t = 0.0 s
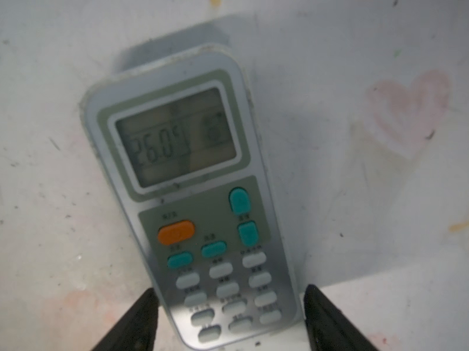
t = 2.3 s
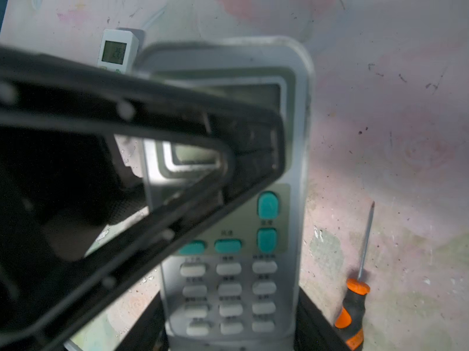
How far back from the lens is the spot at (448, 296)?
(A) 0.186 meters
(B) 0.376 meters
A
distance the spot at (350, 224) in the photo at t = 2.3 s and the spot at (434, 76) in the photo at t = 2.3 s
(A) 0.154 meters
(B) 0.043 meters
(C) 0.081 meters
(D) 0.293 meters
A
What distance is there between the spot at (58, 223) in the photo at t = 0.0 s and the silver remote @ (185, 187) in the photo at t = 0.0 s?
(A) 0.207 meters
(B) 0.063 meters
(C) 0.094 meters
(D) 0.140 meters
B
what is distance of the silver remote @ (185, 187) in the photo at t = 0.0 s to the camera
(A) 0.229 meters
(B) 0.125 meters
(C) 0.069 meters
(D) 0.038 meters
C
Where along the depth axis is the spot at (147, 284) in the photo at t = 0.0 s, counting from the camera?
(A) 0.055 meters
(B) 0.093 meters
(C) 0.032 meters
B
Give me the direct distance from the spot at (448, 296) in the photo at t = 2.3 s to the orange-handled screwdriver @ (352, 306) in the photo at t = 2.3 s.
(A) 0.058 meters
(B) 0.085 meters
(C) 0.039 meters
B
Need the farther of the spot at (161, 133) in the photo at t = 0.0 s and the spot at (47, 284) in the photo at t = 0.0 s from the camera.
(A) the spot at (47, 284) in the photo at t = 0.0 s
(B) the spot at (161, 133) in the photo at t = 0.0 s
A
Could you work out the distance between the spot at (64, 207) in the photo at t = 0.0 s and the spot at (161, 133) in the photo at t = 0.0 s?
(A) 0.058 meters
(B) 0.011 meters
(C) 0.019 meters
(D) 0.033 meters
A
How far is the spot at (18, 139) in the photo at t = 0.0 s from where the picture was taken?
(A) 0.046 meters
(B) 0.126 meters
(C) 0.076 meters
C
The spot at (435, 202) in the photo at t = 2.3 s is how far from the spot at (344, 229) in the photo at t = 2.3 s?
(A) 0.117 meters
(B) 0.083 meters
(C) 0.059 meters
B
